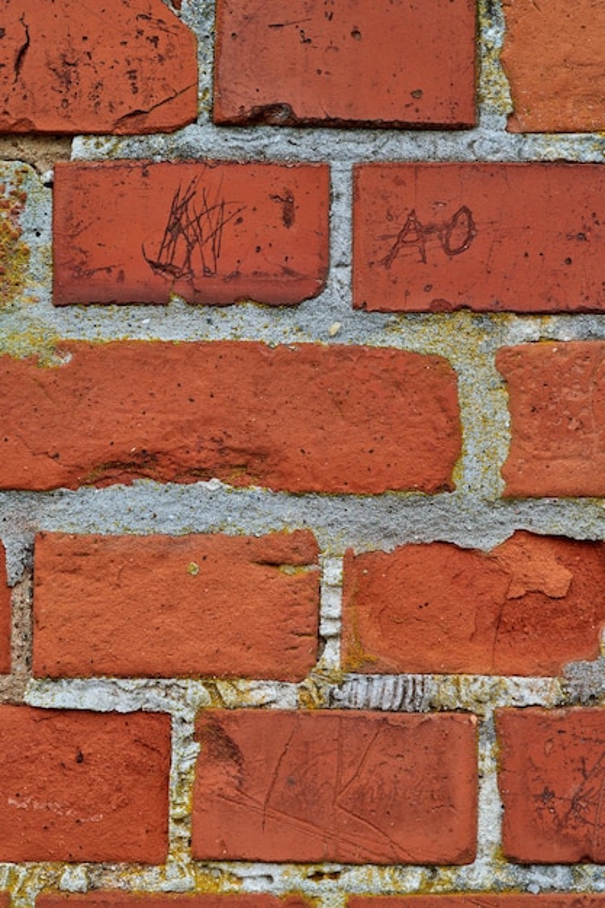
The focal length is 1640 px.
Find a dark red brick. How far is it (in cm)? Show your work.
Pixel: (176, 605)
Opposite edges: (34, 605), (318, 605)
Size in the image = 318 - 34 = 284 px
Real size ≈ 11.2 cm
Depth = focal length × real size / size in the image = 1640 × 11.2 / 284 = 64.7 cm
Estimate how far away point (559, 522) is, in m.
0.645
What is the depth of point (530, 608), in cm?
64.7
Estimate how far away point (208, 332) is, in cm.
64.4
